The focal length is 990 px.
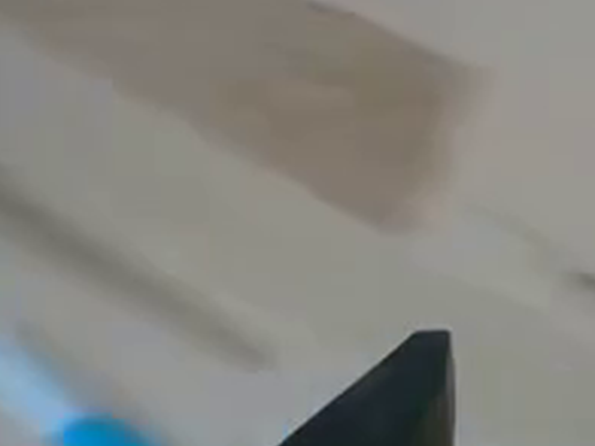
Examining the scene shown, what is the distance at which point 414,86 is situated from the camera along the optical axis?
0.820 ft

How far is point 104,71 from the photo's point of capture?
12.52 inches

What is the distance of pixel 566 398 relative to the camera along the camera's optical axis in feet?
0.735

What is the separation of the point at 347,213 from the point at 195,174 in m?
0.054

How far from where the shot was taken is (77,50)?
1.068 ft

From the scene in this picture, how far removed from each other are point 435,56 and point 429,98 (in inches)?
0.42

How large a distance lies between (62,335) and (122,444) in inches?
1.68

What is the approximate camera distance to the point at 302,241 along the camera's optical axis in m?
0.272

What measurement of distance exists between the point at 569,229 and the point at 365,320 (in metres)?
0.062

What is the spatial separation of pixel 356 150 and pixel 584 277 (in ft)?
0.233

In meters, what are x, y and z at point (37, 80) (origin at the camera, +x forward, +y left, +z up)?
(0.337, 0.080, 0.046)

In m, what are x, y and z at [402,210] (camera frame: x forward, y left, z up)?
(0.252, -0.027, 0.003)

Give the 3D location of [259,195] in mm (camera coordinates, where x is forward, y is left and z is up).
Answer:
(281, 9, 8)

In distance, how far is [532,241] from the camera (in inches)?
9.02

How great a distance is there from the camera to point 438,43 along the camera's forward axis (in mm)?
246

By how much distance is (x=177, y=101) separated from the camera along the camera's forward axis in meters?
0.299

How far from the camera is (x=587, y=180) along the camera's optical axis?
221 mm

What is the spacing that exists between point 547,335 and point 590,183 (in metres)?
0.037
